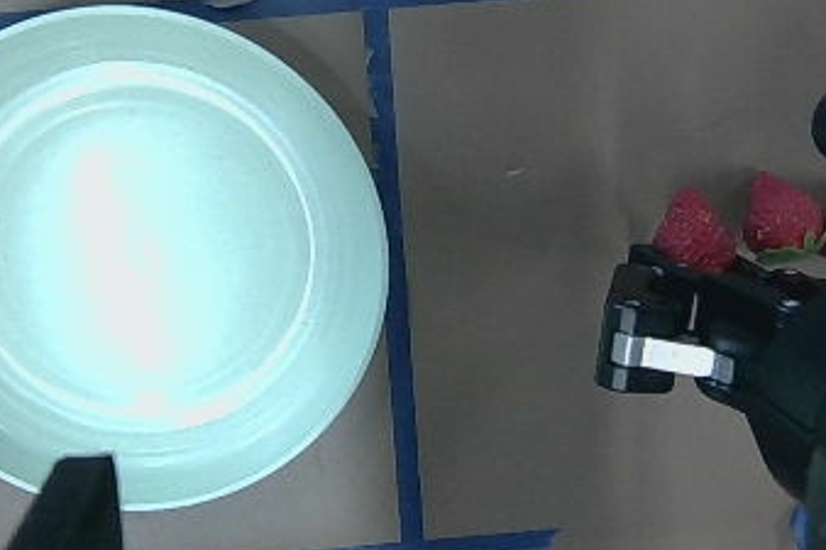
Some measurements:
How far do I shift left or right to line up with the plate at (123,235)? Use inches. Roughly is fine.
Left by 5 inches.
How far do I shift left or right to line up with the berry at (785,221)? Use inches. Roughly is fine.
Right by 5 inches.
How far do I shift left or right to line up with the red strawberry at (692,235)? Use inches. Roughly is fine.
Right by 4 inches.
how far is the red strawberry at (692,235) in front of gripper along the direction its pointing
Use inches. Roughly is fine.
11 inches.
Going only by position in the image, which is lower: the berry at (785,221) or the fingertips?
The fingertips.
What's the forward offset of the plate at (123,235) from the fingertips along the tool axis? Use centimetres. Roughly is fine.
28 centimetres.
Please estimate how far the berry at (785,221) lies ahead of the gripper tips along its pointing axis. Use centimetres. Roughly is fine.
28 centimetres.
